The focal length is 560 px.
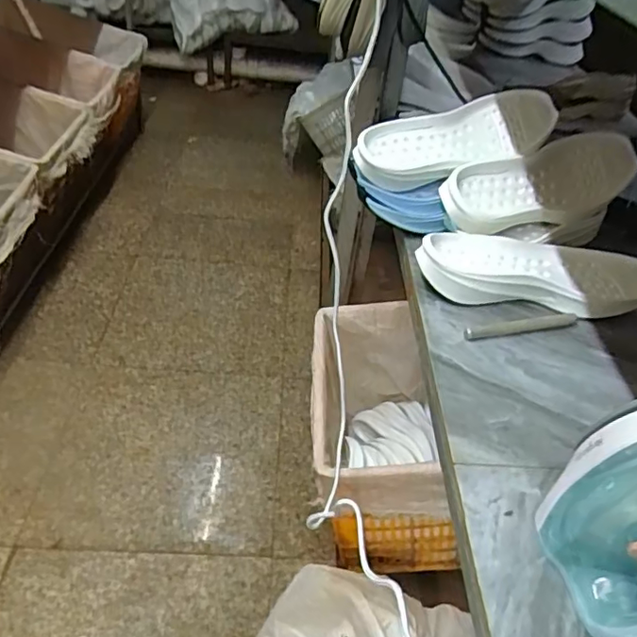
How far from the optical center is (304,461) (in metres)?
1.595

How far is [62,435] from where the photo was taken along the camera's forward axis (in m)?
1.599

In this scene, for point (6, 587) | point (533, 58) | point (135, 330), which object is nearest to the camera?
point (6, 587)

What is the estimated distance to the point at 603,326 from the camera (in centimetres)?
66.2

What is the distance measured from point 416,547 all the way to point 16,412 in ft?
4.027

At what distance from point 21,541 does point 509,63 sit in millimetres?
1749

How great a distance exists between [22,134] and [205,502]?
5.096 ft

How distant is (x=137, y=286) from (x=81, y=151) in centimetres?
51.1

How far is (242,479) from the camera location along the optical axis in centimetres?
153.0

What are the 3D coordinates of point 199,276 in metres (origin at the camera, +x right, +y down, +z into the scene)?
(-0.473, -0.169, 2.237)

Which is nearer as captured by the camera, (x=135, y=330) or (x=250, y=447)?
(x=250, y=447)

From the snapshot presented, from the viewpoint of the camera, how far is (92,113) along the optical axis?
2063 mm

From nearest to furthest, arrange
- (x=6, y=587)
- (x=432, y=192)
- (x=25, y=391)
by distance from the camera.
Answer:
(x=432, y=192) → (x=6, y=587) → (x=25, y=391)

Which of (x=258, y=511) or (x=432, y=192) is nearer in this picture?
(x=432, y=192)

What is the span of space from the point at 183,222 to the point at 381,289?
3.035 ft

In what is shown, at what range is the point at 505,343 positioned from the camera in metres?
0.618

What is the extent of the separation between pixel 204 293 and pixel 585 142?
5.266ft

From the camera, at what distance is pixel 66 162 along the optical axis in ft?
6.314

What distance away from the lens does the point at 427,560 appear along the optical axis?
1218 mm

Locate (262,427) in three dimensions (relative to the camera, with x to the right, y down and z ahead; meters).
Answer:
(-0.168, 0.332, 1.692)

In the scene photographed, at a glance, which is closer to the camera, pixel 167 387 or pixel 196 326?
pixel 167 387

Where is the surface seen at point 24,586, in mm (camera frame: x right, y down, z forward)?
(-670, 611, 1272)

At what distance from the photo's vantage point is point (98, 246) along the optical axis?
7.689 feet
